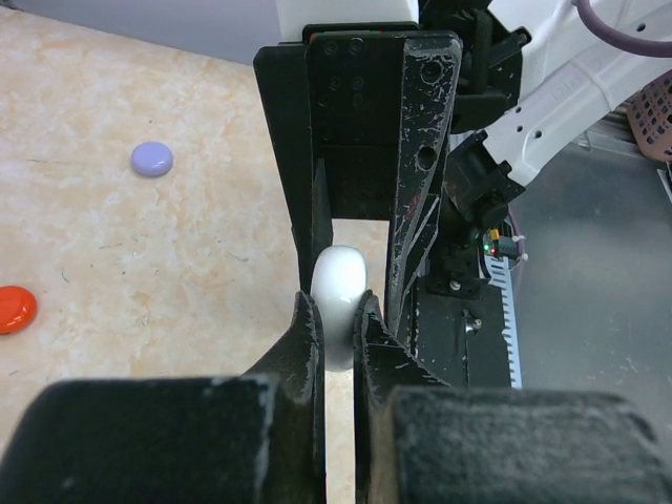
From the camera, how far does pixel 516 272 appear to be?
1.802ft

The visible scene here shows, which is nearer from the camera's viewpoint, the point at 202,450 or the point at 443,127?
the point at 202,450

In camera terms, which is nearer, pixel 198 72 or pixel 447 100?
pixel 447 100

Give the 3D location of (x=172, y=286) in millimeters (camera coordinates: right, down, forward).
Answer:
(-187, 37, 453)

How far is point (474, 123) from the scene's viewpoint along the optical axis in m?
0.28

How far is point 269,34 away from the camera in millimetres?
666

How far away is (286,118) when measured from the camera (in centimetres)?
16.9

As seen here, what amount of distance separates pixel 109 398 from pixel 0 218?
1.830ft

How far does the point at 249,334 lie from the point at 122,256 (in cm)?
17.0

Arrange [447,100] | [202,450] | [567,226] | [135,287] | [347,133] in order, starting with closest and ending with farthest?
[202,450] < [447,100] < [347,133] < [135,287] < [567,226]

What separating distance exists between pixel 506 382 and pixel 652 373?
0.679 ft

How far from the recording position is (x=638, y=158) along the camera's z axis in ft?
2.39

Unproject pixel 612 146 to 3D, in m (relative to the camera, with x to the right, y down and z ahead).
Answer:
(0.489, -0.192, 0.732)

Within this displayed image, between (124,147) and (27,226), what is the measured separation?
0.496 ft

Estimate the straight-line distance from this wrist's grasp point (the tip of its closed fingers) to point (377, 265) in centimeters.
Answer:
37.1

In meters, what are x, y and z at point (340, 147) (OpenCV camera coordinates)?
(0.000, -0.049, 0.193)

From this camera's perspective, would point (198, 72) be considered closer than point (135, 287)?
No

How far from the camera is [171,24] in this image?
67.0cm

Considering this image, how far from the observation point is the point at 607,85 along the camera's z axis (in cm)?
36.0

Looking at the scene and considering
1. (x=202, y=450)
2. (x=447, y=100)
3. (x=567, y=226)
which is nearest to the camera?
(x=202, y=450)

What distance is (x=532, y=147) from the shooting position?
0.40 metres

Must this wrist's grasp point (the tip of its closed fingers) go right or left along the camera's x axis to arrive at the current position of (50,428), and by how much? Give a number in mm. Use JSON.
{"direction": "left", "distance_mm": 24}

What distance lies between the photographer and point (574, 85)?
37.3cm

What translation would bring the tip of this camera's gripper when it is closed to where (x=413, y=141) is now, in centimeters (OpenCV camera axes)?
(2.8, -6.4, 1.5)

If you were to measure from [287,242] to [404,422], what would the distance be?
1.588 feet

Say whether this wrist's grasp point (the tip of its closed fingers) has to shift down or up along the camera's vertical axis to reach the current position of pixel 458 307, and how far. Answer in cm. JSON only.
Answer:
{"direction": "down", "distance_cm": 4.8}
